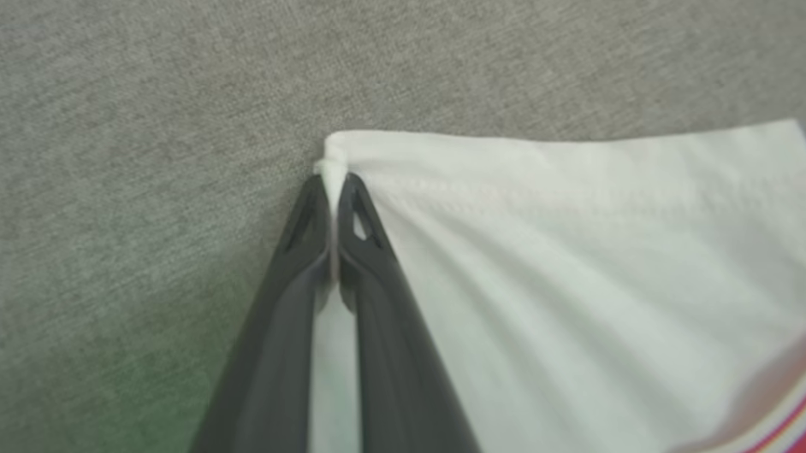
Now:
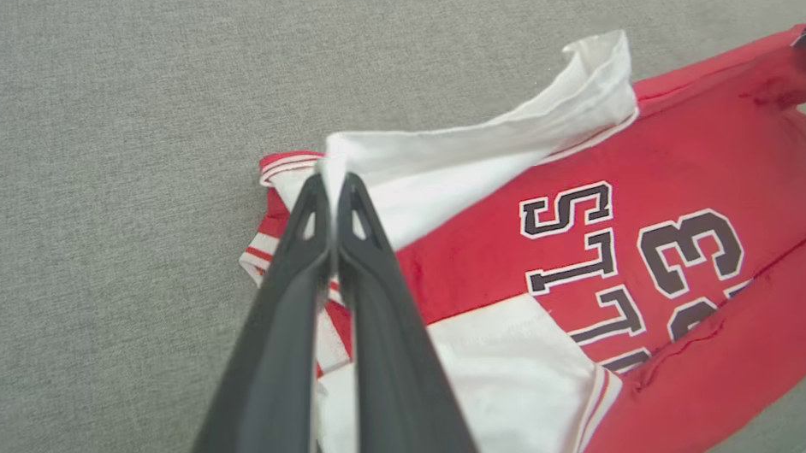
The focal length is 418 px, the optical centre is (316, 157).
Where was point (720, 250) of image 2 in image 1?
out of view
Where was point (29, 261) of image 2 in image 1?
out of view
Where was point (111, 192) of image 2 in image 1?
out of view
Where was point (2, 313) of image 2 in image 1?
out of view
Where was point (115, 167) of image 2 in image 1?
out of view
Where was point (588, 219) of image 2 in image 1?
out of view
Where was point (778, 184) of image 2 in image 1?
out of view
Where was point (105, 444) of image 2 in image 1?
out of view
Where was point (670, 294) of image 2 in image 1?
out of view
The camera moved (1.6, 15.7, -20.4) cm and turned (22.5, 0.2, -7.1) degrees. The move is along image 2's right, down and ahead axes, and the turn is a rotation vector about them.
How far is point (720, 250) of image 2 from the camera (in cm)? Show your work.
Match in image 1: out of view, so can't triangulate
Estimated depth ≈ 25.4 cm
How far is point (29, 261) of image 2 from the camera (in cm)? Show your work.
Match in image 1: out of view, so can't triangulate
Estimated depth ≈ 19.7 cm
